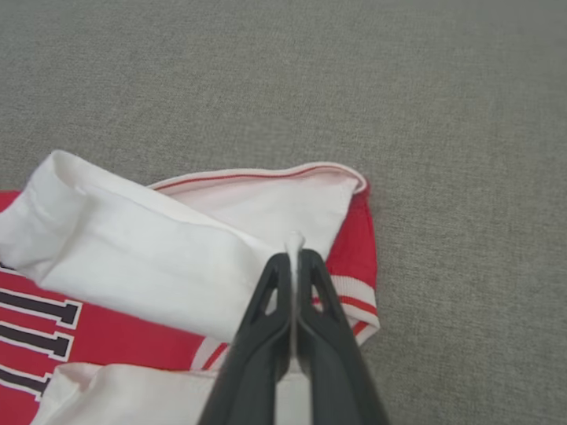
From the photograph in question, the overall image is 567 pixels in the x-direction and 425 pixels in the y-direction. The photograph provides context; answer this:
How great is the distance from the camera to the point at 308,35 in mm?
246

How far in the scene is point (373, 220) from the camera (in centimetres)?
17.5

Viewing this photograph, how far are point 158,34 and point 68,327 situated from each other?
0.657 feet

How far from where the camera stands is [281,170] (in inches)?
7.56

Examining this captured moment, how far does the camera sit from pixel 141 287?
125 mm

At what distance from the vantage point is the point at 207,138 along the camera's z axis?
0.700ft

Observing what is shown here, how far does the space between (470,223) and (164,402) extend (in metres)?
0.146

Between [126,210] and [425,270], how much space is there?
0.394ft

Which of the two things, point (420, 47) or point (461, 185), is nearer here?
point (461, 185)

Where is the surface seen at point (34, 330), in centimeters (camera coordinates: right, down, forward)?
(-11.6, 5.5, 17.9)

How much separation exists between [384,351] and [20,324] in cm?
16.8

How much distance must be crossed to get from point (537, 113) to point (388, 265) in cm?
11.2

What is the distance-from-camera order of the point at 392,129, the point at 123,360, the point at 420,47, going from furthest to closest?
the point at 420,47, the point at 392,129, the point at 123,360

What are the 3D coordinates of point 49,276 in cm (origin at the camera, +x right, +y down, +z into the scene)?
(-7.9, 2.2, 13.1)

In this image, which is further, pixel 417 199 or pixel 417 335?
pixel 417 199

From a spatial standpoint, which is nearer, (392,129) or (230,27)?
(392,129)

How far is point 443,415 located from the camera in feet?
0.463

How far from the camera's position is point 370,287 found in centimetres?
15.8

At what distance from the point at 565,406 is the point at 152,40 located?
302 millimetres

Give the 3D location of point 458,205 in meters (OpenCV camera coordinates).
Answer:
(0.079, -0.003, 0.174)

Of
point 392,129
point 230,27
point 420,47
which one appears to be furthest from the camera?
point 230,27

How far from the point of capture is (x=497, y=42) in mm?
221

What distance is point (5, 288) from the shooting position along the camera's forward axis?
0.190m
